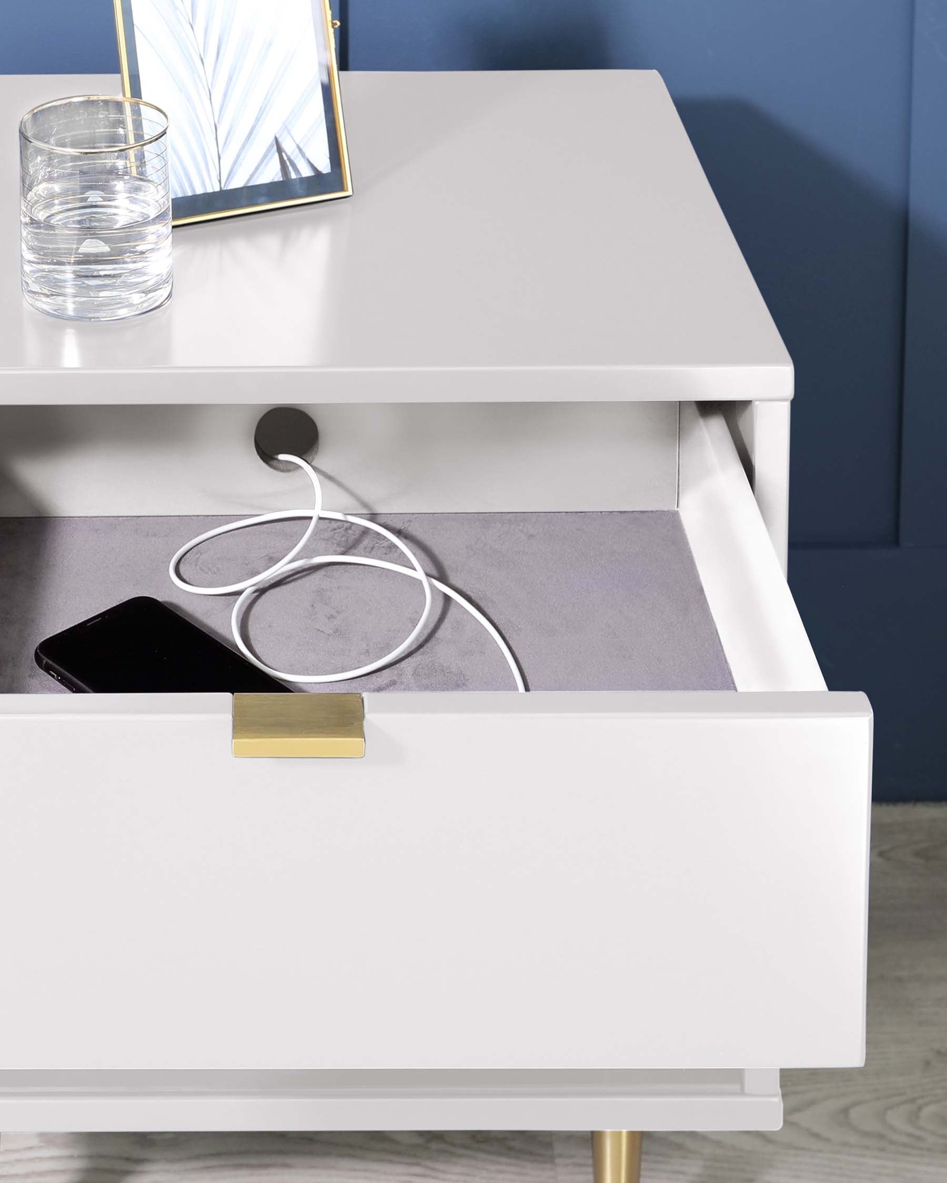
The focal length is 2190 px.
The Euclidean distance from the glass tumbler @ (93, 208) to the black smartphone @ (145, 654) measures 8.7 in.
The depth of the black smartphone is 43.4 in.
From the gold drawer pull @ (299, 725) to the gold rim on glass @ (95, 149) it is 12.1 in.
From pixel (51, 787) to pixel (148, 422) it is 14.5 in.
The camera sees the gold drawer pull at a depth of 35.6 in.
In this image, the depth of pixel (51, 787) is roughly 36.1 in.
The gold rim on glass is at a depth of 40.3 in.
